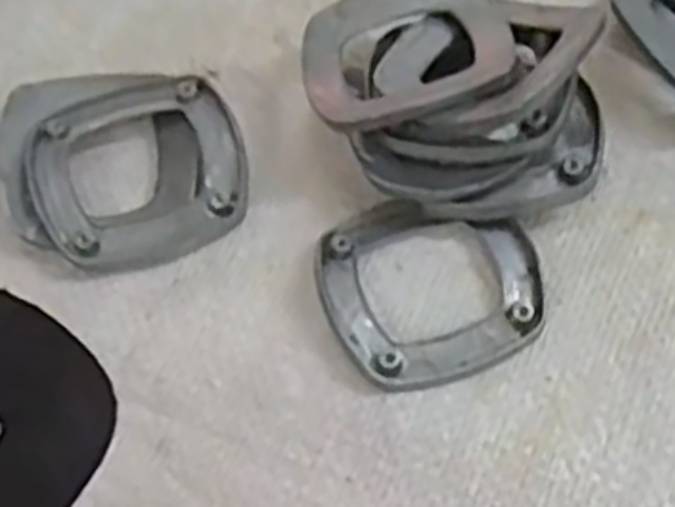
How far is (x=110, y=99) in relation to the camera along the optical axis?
0.33 metres

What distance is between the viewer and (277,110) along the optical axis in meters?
0.33

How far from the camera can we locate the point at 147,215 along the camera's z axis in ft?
1.03

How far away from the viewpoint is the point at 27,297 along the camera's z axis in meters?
0.31

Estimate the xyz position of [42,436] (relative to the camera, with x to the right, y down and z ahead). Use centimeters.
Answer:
(-7.9, 4.9, 28.2)

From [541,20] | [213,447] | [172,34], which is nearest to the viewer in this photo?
[213,447]

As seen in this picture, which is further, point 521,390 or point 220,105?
point 220,105

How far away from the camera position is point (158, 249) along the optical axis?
0.31 metres

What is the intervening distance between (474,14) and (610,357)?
0.364ft

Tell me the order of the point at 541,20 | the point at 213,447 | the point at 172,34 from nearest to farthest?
1. the point at 213,447
2. the point at 541,20
3. the point at 172,34

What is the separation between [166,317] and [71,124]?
0.223 feet

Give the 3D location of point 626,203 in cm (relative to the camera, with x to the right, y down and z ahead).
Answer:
(8.7, -1.5, 30.7)

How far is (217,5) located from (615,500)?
0.672 ft

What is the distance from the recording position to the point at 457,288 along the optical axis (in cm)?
29.8

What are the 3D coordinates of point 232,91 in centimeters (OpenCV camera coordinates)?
(-3.3, -5.1, 33.6)

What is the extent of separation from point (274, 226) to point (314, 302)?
30 mm

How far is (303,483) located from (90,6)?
0.18m

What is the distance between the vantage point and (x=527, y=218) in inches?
11.91

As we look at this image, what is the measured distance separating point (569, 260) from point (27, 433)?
0.16 metres

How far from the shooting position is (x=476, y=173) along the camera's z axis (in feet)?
0.98

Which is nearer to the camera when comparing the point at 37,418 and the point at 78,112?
the point at 37,418

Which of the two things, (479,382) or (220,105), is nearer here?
(479,382)

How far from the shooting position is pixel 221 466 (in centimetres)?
27.9
